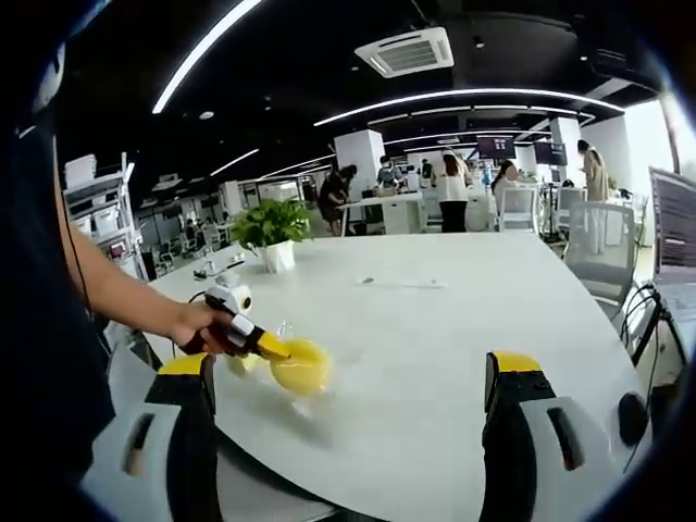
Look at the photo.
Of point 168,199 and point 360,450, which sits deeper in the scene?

point 168,199

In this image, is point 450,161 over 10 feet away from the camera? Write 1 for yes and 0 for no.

0

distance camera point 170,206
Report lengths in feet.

about 15.0 feet

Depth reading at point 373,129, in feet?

about 17.1 feet

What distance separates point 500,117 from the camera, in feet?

about 13.7 feet

